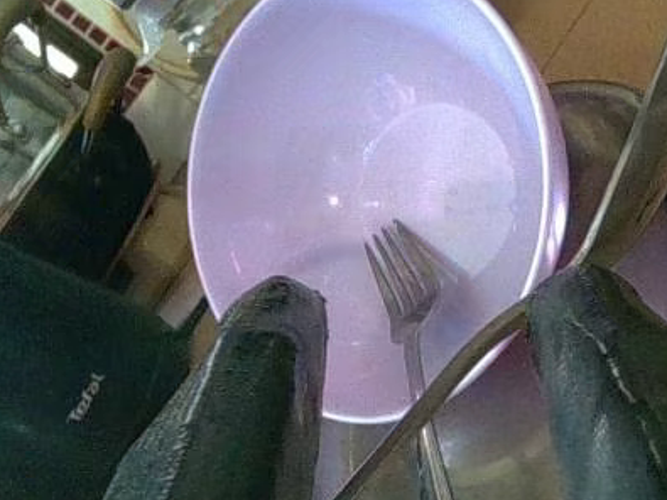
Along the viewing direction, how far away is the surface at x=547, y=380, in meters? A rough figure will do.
Maybe 0.09m.

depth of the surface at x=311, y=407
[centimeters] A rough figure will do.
8cm.

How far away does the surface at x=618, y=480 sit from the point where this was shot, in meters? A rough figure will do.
0.07m from the camera.

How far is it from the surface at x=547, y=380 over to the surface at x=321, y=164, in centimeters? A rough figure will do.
It comes to 17cm.

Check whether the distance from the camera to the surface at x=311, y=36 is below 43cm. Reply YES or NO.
YES

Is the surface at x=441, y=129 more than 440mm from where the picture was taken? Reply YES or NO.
NO

